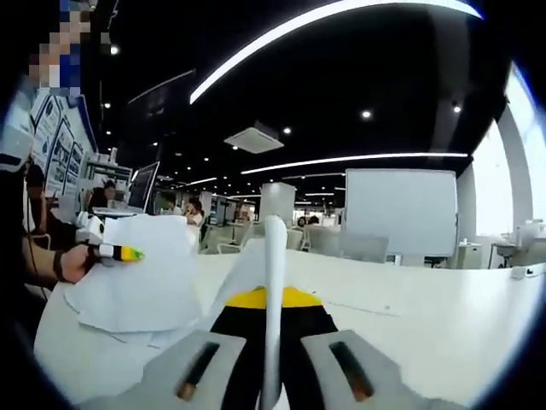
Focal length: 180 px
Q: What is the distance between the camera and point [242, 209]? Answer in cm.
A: 537.7cm
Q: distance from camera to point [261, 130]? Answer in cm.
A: 313.4cm
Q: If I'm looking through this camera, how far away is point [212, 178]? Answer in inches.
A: 204.5in
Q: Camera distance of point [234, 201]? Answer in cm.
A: 542.4cm
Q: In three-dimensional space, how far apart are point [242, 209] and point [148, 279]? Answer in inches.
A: 204.3in
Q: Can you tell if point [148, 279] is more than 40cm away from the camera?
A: no
